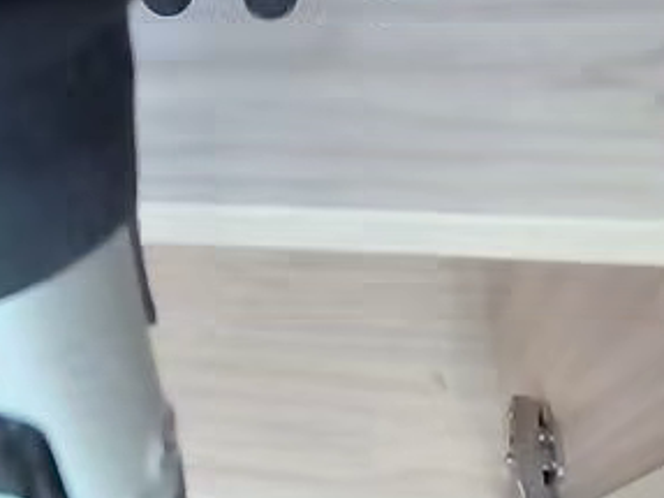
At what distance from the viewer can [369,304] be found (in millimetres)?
555

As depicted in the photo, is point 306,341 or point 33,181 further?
point 306,341

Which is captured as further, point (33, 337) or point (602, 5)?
point (602, 5)

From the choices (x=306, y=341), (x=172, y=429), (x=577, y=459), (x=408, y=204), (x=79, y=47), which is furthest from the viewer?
(x=306, y=341)

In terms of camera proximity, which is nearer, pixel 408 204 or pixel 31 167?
pixel 31 167

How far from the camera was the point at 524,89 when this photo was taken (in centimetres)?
18.0

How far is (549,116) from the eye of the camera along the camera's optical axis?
0.176 meters

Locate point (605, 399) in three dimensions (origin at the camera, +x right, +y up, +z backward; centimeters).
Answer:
(11.5, -6.4, -34.8)

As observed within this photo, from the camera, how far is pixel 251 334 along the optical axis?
0.543 m

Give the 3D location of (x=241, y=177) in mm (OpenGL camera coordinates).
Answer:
(-24, 19, -182)

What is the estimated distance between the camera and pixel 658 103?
0.584 feet

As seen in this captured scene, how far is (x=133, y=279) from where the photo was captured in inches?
2.42

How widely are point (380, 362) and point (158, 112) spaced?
379mm

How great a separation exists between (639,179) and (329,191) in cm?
6.6

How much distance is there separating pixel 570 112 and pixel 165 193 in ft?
0.325

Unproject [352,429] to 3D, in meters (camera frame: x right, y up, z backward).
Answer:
(0.011, -0.125, -0.524)

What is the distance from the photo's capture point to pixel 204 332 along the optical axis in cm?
54.2

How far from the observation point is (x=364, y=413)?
0.527 m

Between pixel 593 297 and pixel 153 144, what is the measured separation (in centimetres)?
23.9

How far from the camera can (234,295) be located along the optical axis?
1.822ft

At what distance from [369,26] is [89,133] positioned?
15.4 cm

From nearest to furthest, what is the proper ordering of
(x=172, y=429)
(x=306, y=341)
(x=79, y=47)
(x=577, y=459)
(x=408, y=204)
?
1. (x=79, y=47)
2. (x=172, y=429)
3. (x=408, y=204)
4. (x=577, y=459)
5. (x=306, y=341)

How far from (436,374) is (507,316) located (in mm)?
74
